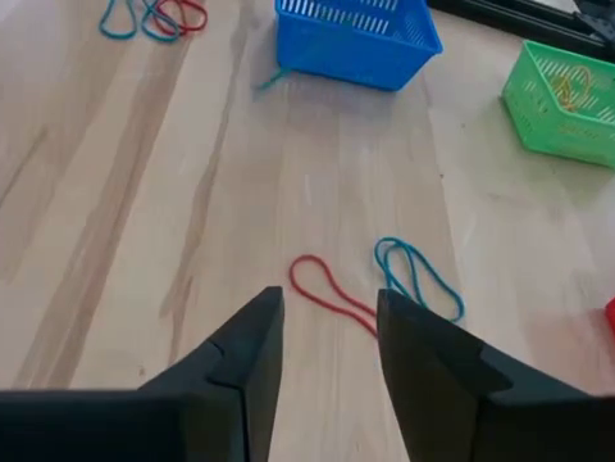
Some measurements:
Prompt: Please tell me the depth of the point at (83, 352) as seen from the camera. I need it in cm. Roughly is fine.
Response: Close to 21 cm.

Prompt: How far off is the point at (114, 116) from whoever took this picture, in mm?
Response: 298 mm from the camera.

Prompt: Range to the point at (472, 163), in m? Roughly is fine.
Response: I'd say 0.39 m.

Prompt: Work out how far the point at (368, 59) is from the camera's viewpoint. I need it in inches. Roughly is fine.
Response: Looks like 15 in.

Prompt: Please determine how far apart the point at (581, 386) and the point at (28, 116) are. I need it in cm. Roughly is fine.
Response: Estimated: 42 cm.

